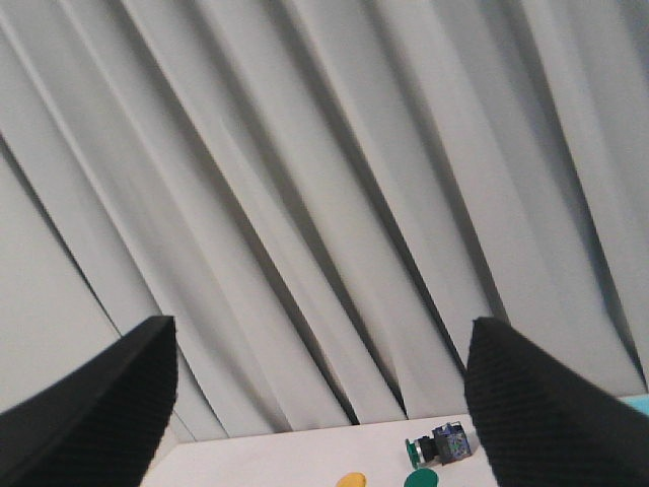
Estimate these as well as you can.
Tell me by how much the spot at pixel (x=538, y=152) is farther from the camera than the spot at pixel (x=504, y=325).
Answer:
45.0 cm
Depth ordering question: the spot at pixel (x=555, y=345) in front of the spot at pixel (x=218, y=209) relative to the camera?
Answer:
Yes
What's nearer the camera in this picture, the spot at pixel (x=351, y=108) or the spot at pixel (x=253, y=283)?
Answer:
The spot at pixel (x=351, y=108)
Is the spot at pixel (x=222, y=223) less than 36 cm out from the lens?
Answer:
No
